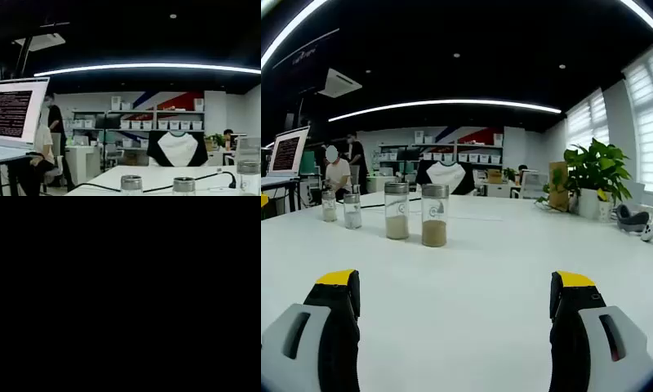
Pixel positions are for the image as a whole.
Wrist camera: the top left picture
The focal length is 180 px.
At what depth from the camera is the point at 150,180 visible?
68.4 cm

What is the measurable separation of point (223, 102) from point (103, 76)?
3497 mm

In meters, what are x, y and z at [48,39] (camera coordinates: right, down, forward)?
(-1.494, -1.041, 2.860)

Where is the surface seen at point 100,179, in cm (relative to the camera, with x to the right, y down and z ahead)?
(-14.3, 32.7, 70.8)

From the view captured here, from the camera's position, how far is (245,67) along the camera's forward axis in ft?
11.54

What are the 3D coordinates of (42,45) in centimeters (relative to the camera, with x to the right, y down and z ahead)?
(-170.2, -100.6, 303.5)

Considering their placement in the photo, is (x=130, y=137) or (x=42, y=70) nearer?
(x=42, y=70)

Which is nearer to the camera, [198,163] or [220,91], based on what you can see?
[198,163]

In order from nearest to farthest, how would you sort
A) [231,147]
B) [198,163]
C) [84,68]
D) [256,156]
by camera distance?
[198,163], [256,156], [231,147], [84,68]

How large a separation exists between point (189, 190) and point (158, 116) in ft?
15.97

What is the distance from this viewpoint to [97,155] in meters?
4.04

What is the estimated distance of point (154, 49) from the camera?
348.6 cm

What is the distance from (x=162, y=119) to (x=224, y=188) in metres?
4.60

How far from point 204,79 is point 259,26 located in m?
2.65

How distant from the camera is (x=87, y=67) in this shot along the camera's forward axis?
164.40 inches

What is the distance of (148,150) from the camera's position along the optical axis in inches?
49.98

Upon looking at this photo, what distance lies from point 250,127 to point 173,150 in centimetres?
434.9

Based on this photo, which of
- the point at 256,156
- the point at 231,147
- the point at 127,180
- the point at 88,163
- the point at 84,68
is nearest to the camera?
the point at 127,180

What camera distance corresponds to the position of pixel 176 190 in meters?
0.30

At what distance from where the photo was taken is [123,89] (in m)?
5.50

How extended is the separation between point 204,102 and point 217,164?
106.18 inches

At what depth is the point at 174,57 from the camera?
12.120 feet

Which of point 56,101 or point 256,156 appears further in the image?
point 56,101
